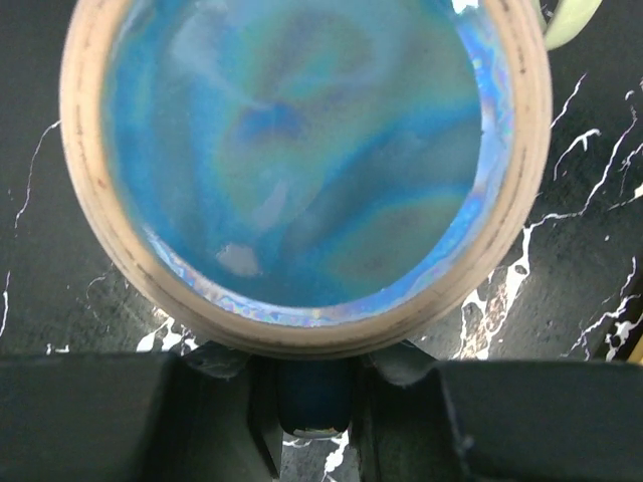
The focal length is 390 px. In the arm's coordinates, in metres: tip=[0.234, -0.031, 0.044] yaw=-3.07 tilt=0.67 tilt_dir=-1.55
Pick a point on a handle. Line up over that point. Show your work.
Handle: at (570, 27)
Spot straight below the gripper: (317, 295)
Gap right in the picture: about 0.082 m
Gap up in the picture: about 0.094 m
Picture right, in the arm's axes = (cos(yaw), sin(yaw)) = (cos(-3.07), sin(-3.07)) = (-0.997, -0.072)
Picture up, in the arm's axes = (-sin(yaw), cos(yaw)) = (0.072, -0.997)
Move = gap right * picture right + gap up * picture up = 0.082 * (-0.997, -0.072) + 0.094 * (0.072, -0.997) = (-0.075, -0.100) m
Goal = tip + move = (0.234, -0.031) + (-0.075, -0.100) = (0.159, -0.131) m
Length of the move = sqrt((-0.075)^2 + (-0.100)^2) = 0.125 m
Lined up to begin with (within 0.02 m)? 0.125 >= 0.02, so no
